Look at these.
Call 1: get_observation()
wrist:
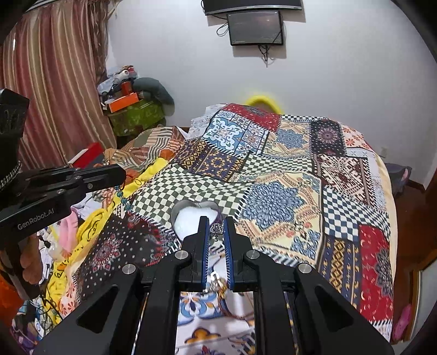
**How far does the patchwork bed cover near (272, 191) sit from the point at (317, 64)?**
116 cm.

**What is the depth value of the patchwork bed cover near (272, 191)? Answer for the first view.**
36 cm.

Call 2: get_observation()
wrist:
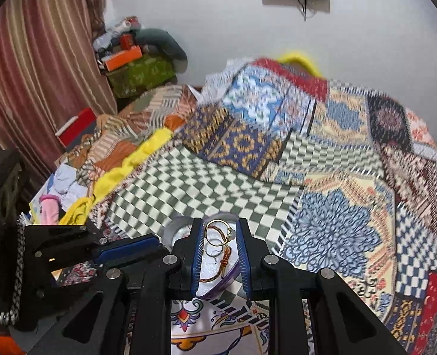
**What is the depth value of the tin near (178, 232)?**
22 cm.

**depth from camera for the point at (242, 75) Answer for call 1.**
116 cm.

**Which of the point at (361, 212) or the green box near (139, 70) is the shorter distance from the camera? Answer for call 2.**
The point at (361, 212).

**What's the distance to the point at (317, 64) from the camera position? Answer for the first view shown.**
82 cm.

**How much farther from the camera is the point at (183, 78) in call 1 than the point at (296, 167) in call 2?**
105 cm.

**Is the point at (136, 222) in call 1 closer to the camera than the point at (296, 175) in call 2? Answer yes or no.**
No.

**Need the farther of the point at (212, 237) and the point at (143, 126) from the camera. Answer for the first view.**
The point at (143, 126).

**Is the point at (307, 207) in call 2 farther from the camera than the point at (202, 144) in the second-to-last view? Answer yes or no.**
No.

